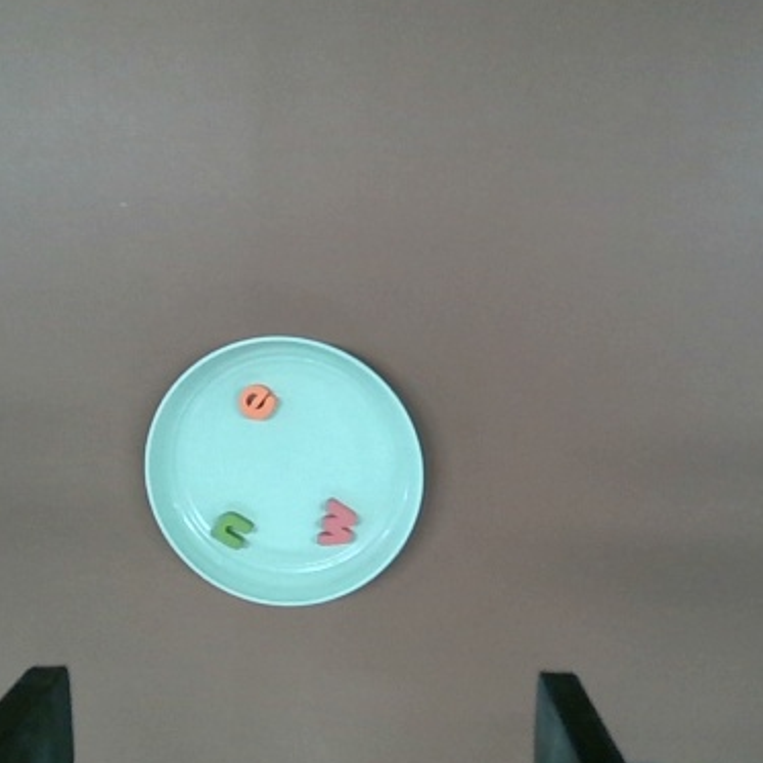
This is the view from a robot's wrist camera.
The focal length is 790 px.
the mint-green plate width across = 19.8 cm
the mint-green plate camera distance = 57.2 cm
